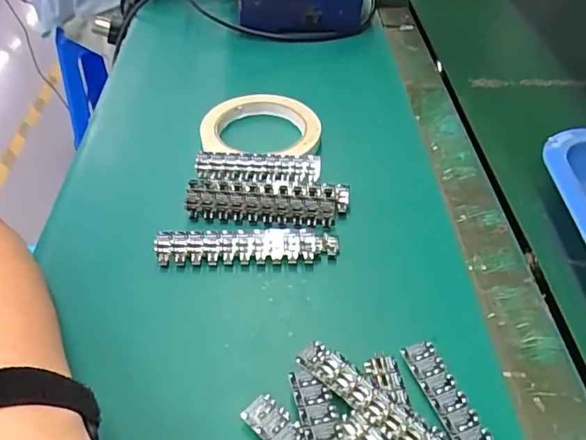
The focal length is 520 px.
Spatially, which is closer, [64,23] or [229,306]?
[229,306]

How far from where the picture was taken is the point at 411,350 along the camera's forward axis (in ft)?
0.99

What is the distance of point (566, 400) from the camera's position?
290 millimetres

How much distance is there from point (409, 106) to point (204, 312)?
29.5cm

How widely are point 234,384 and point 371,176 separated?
0.742 ft

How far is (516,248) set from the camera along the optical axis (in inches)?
14.73

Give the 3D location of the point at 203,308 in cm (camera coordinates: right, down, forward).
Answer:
(-5.8, 5.7, 33.2)

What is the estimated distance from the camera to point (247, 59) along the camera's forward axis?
568 millimetres

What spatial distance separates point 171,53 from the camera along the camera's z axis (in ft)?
2.10

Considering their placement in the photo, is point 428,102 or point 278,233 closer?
point 278,233

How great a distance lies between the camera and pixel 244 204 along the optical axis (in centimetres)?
37.7

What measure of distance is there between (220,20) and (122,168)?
1.244 ft

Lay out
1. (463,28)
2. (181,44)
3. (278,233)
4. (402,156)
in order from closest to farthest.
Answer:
(278,233) → (402,156) → (181,44) → (463,28)

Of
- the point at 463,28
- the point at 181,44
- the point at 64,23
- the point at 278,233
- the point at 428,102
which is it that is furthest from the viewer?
the point at 64,23

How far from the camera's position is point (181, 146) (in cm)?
80.8

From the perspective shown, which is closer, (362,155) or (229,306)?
(229,306)

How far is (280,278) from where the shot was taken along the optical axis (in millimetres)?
350

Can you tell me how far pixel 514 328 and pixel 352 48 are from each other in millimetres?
386

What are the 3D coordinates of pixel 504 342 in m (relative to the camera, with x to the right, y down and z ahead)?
(0.131, 0.075, 0.318)

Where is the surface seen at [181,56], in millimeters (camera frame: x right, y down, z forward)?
(-138, -203, 637)

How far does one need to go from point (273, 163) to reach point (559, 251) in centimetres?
22.5

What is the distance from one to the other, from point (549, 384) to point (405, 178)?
19.5cm

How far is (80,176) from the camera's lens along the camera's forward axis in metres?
0.90
